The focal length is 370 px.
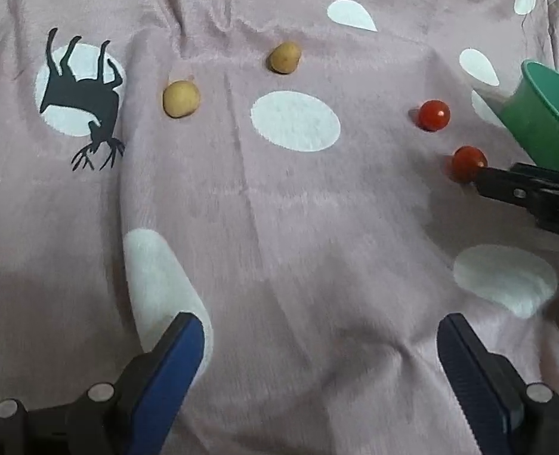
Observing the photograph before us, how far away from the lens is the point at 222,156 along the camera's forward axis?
225 millimetres

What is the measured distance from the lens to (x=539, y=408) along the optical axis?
0.191 ft

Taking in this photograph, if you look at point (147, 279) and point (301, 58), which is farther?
point (301, 58)

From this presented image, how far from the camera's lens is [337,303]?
0.537 feet

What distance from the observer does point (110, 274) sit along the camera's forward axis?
164mm

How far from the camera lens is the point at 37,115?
0.19 m

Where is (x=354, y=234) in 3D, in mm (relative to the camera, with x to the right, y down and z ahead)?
(42, 4, 206)

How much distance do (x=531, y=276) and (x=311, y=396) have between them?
14.4 centimetres

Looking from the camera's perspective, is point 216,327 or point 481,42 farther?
point 481,42

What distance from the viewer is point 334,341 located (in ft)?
0.47

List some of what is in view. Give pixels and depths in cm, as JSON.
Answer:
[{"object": "black deer silhouette", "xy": [83, 95], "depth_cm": 20.7}]

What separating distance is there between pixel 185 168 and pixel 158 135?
0.089 feet

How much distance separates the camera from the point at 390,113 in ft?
0.95

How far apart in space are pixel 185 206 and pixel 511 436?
175mm

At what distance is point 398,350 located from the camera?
136 millimetres

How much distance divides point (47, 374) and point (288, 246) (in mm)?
136

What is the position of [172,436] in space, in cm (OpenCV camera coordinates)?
(-4.4, 8.0, 12.2)

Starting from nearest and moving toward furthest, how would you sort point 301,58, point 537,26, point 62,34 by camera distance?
1. point 62,34
2. point 301,58
3. point 537,26
